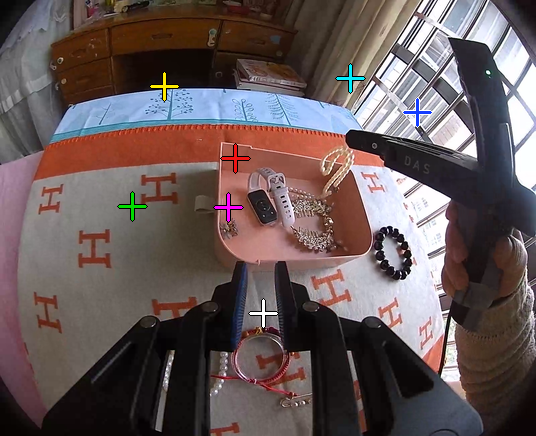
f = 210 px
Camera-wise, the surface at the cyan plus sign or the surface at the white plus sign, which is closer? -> The surface at the white plus sign is nearer.
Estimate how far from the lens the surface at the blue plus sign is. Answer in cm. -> The camera is 52.2 centimetres from the surface at the blue plus sign.
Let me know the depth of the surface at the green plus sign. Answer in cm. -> The surface at the green plus sign sits about 20.6 centimetres away.
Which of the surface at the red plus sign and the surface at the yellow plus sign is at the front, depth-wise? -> Pretty sure it's the surface at the red plus sign.
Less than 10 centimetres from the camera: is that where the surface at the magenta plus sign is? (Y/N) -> N.
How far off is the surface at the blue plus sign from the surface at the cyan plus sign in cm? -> Roughly 28.3 centimetres.
